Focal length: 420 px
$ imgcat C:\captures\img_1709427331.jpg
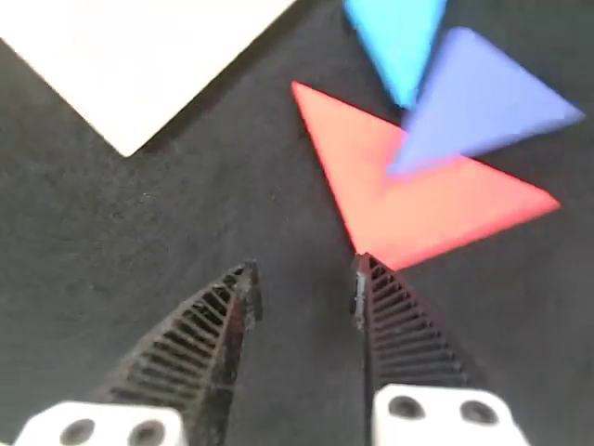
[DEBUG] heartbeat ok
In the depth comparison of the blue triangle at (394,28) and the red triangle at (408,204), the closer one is the blue triangle.
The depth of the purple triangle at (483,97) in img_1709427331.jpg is 5.4 inches.
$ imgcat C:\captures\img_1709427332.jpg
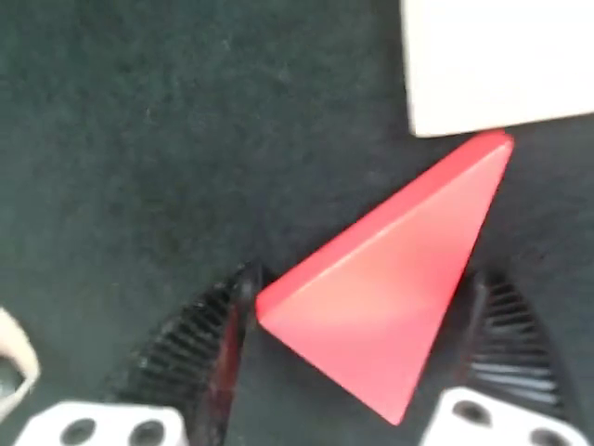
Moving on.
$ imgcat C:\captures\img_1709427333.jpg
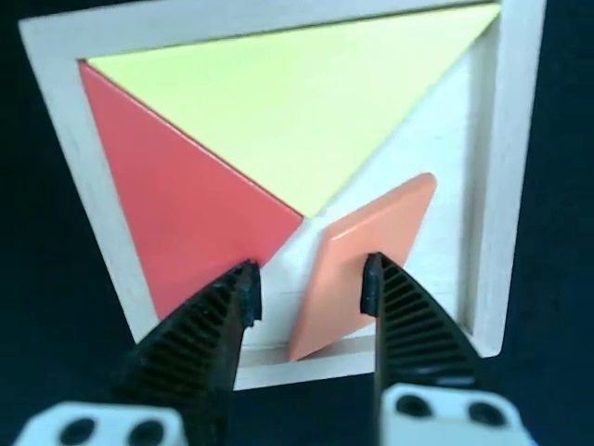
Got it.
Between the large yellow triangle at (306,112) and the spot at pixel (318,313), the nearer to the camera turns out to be the large yellow triangle at (306,112).
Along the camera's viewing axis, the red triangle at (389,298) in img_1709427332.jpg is 4.2 inches out.
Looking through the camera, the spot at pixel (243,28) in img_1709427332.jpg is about 3.5 inches away.
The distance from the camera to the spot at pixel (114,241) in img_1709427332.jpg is 4.7 inches.
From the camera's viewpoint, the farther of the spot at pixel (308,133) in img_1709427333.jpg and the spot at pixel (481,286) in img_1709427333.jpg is the spot at pixel (481,286) in img_1709427333.jpg.
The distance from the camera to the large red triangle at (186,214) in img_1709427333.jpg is 5.0 inches.
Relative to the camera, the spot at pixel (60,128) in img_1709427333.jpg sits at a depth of 4.5 inches.
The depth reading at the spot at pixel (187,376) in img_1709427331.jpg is 3.4 inches.
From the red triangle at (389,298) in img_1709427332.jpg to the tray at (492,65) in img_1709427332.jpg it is 2.3 inches.
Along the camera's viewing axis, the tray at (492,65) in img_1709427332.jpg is 3.4 inches out.
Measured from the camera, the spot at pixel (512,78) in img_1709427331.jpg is 5.4 inches away.
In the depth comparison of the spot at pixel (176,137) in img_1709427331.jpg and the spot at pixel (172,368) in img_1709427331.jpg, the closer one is the spot at pixel (172,368) in img_1709427331.jpg.
